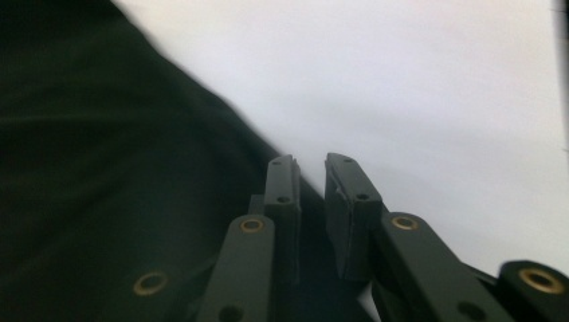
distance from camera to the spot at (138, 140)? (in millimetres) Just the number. 140
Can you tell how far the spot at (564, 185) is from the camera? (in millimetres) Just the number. 131
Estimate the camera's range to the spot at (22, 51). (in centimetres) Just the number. 18
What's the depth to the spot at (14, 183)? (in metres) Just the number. 0.12
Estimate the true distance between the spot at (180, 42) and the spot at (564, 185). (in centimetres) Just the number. 23
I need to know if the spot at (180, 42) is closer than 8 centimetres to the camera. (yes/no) No.
